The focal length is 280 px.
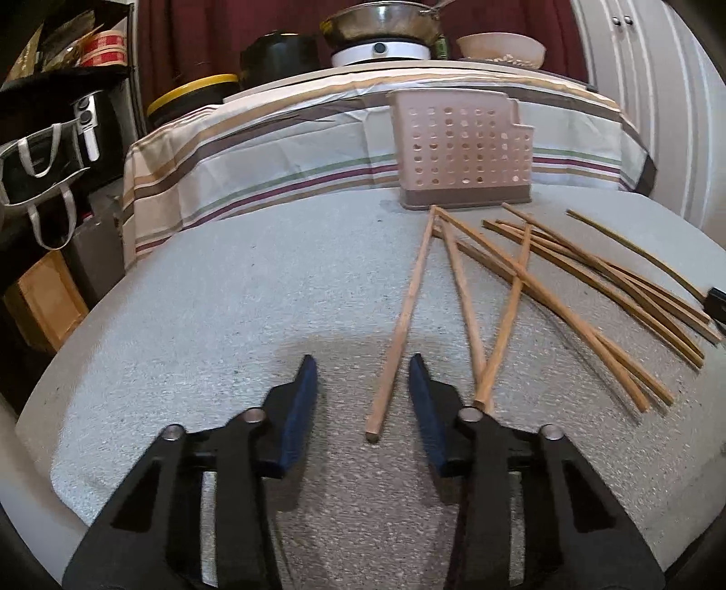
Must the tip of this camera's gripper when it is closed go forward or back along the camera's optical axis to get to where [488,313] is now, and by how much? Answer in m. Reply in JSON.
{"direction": "forward", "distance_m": 0.022}

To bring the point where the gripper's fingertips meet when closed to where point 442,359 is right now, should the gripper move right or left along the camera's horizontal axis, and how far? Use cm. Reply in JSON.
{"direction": "right", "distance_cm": 3.9}

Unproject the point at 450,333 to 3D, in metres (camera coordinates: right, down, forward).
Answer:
(0.047, 0.021, 0.144)

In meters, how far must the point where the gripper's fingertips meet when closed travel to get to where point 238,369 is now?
0.07

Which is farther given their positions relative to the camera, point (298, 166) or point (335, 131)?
point (298, 166)

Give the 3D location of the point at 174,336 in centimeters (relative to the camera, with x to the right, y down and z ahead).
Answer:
(-13.9, 3.2, 17.1)

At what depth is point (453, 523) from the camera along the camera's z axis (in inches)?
2.65

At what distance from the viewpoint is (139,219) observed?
502 mm

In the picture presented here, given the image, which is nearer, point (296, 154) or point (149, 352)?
point (149, 352)

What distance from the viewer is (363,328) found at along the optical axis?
0.16 m

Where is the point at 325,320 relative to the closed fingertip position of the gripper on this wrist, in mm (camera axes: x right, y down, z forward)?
(-23, -18, 37)

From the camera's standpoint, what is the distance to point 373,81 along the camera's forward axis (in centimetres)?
39.6

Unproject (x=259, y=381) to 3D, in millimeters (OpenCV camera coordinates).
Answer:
(-53, 46, 132)

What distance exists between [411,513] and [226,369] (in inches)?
4.76

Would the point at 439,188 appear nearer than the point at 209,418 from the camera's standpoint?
No

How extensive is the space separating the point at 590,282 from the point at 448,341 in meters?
0.13

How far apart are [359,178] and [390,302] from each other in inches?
15.43

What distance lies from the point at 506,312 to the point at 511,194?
24.2 cm

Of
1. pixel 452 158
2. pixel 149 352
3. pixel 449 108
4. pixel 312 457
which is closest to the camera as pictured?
pixel 312 457

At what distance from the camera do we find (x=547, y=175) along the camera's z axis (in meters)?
0.46

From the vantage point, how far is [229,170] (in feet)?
1.57

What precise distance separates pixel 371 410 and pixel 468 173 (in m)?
0.29

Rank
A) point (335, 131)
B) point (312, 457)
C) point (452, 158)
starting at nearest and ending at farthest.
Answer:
point (312, 457) → point (452, 158) → point (335, 131)

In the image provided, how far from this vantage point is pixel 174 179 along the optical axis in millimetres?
502

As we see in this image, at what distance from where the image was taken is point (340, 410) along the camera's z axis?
0.375 ft

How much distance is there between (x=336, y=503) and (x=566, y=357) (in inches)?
5.04

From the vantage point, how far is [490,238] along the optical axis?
0.23 meters
